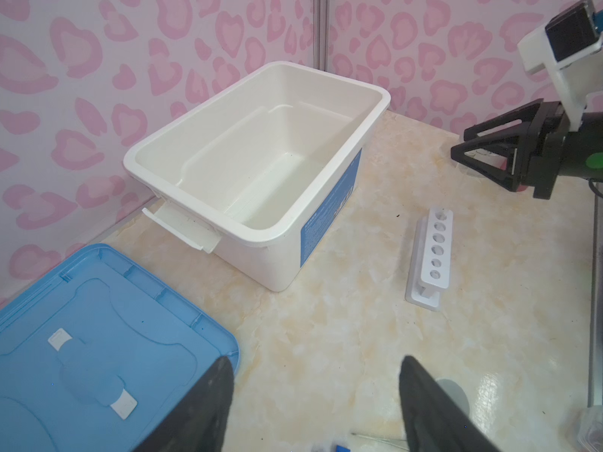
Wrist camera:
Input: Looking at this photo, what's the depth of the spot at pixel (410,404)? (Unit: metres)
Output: Approx. 0.08 m.
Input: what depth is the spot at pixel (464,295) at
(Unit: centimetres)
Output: Approx. 37 cm.
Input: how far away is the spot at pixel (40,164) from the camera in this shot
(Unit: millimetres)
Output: Approx. 388 mm.
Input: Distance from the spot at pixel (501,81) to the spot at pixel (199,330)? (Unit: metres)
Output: Approx. 0.76 m.
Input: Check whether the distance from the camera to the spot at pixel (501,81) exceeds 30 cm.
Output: Yes.
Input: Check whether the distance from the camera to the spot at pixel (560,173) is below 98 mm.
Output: No.
